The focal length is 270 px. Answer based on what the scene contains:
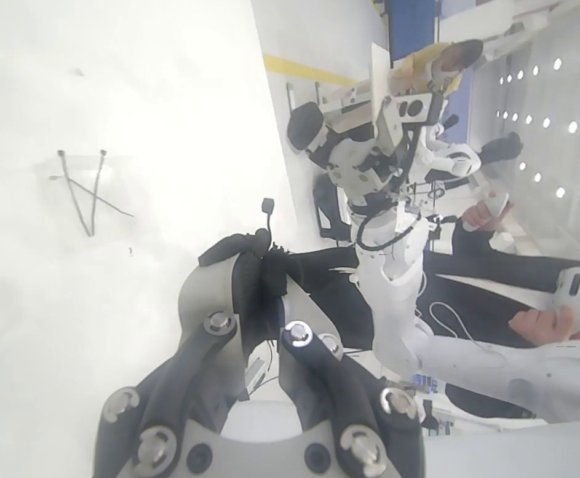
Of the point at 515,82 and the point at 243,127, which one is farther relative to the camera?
the point at 515,82

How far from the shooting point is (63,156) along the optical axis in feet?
0.934

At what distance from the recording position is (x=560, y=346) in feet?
1.450

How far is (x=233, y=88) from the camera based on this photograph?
22.63 inches

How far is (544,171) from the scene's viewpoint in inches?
221.61

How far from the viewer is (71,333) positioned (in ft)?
0.896

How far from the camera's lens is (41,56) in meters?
0.276

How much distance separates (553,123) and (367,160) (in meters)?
7.059

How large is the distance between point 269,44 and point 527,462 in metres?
2.472

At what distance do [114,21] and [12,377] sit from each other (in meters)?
0.427

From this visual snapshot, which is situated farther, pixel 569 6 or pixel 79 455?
pixel 569 6

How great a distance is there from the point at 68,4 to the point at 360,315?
0.881 m

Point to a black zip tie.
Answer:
(267,205)

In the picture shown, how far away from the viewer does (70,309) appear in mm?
275

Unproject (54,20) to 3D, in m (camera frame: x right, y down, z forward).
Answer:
(-0.252, -0.230, 0.291)

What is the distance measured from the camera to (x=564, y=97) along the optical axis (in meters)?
5.290

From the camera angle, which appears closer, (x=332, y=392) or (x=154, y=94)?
(x=332, y=392)

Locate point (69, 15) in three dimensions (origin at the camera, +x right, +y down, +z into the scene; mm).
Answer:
(-247, -246, 306)
